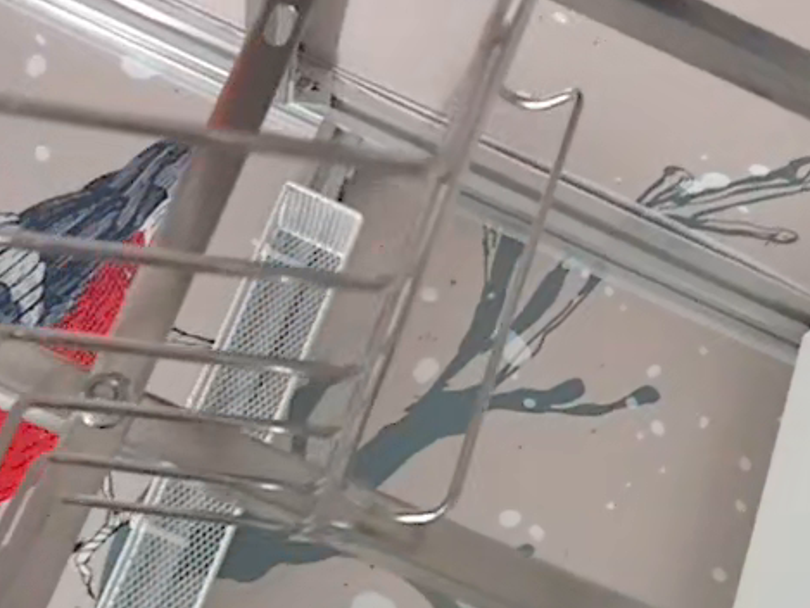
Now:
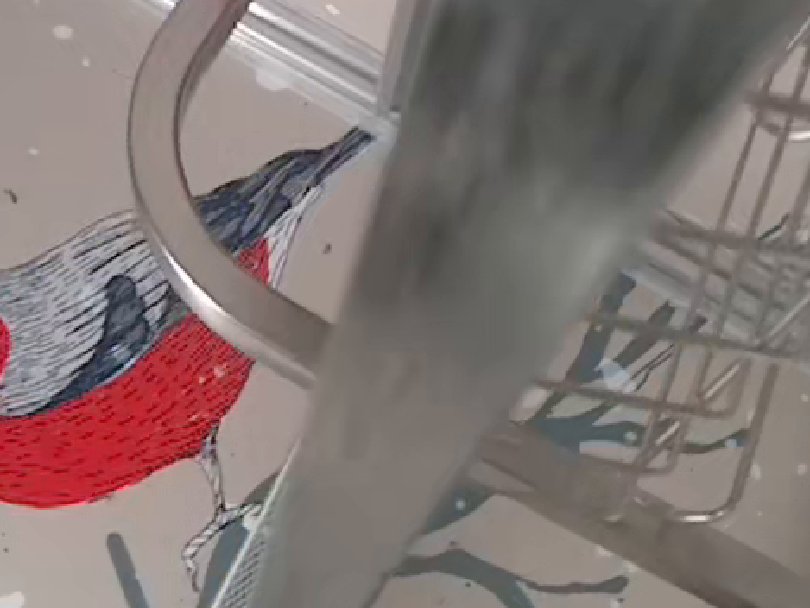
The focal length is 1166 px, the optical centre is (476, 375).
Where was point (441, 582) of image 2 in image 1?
[343, 566]
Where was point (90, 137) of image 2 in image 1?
out of view
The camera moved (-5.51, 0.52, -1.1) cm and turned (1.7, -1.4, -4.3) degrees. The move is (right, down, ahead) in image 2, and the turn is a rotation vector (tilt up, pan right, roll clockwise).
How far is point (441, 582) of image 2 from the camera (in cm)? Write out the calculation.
Same point in image 1: (343, 566)
Lens distortion: small, but non-square pixels can throw off triangulation
Estimated depth ≈ 78.6 cm
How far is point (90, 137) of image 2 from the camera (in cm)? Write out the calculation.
Same point in image 1: out of view, so can't triangulate
Estimated depth ≈ 81.4 cm
